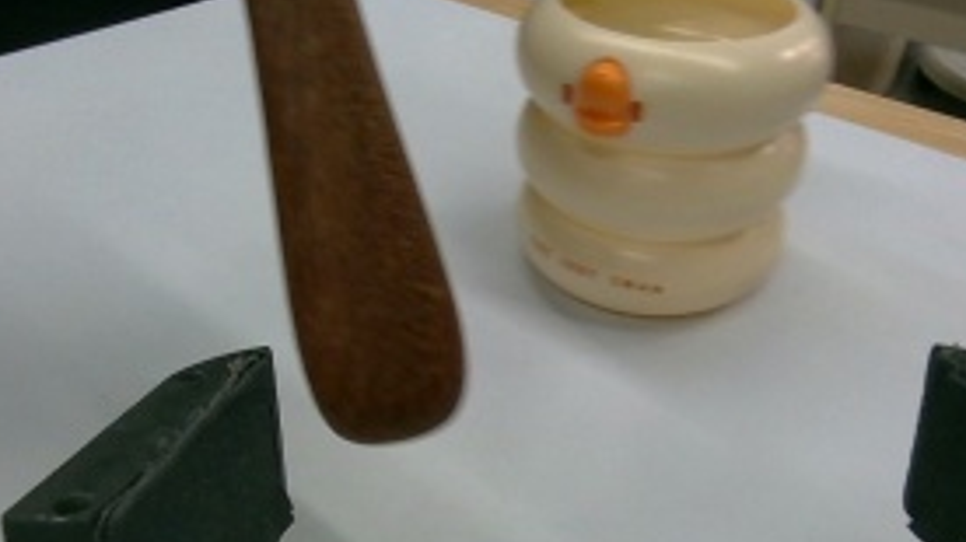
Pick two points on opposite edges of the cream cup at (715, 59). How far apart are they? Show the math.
True size ≈ 9.8 cm
Edge pixels: (519, 59), (831, 59)
Size in the image = 831 - 519 = 312 px
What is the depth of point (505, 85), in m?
0.43
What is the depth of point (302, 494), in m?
0.22
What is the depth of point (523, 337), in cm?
27.3
